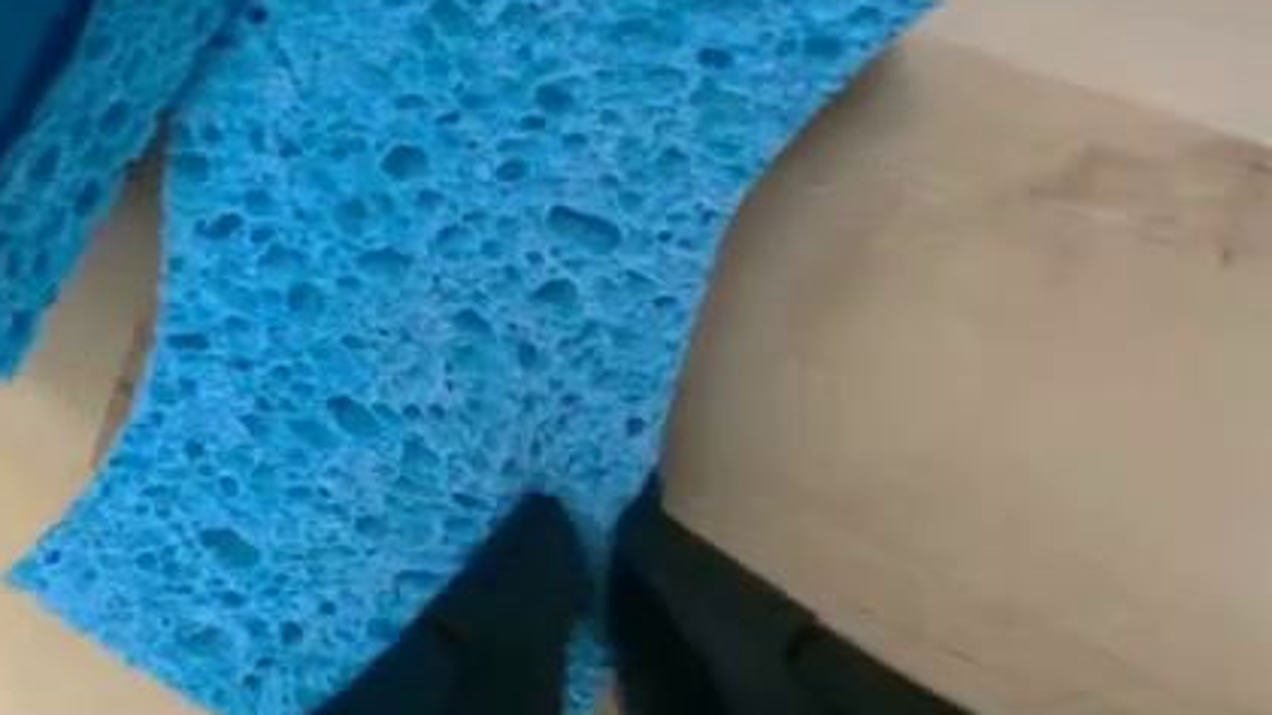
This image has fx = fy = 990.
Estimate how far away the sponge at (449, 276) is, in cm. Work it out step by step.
True span ≈ 6.7 cm
Edge pixels: (80, 55), (664, 406)
Span in the image = sqrt((664 - 80)^2 + (406 - 55)^2) = 681 px
Depth = focal length * true span / span in the image = 990 * 6.7 / 681 = 9.7 cm
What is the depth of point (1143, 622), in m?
0.104
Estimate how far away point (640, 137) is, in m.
0.099
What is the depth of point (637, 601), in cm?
8.8
